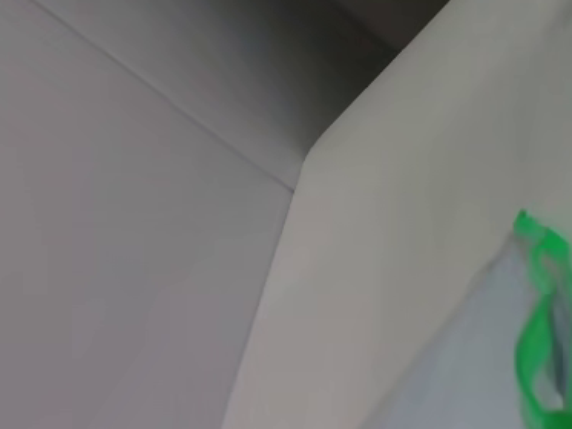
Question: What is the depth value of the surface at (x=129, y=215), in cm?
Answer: Looking through the camera, the surface at (x=129, y=215) is about 68.5cm away.

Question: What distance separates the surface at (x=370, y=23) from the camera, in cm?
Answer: The range from the camera to the surface at (x=370, y=23) is 115.6cm.

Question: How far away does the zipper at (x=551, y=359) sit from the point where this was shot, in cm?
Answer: Relative to the camera, the zipper at (x=551, y=359) sits at a depth of 33.9cm.

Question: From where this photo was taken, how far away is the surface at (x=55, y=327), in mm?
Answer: Along the camera's viewing axis, the surface at (x=55, y=327) is 585mm out.

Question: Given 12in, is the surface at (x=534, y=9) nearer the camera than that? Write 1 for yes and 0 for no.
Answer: 0

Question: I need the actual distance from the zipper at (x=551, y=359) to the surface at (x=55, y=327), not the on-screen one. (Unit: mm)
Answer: distance from the zipper at (x=551, y=359) to the surface at (x=55, y=327) is roughly 342mm

